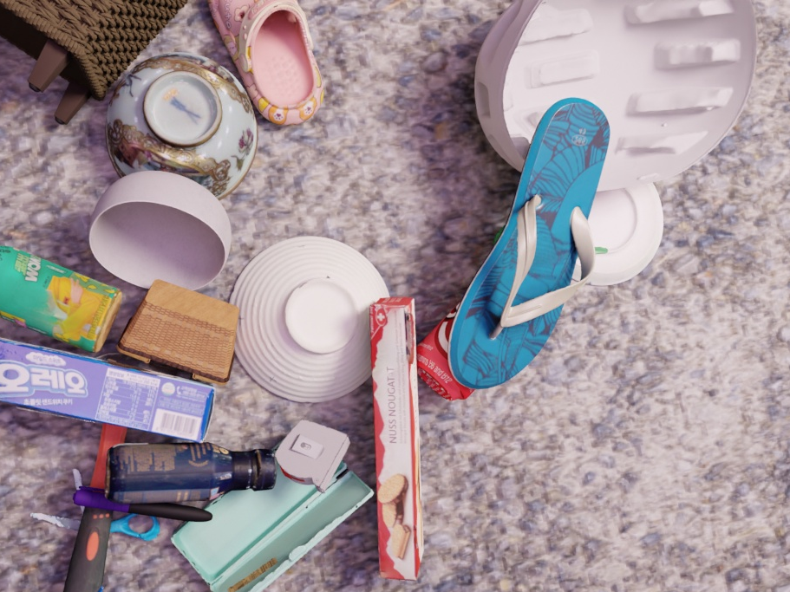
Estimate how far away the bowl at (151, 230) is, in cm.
76.9
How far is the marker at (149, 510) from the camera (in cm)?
76.3
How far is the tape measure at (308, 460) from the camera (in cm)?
78.7
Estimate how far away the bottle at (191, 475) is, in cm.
75.7
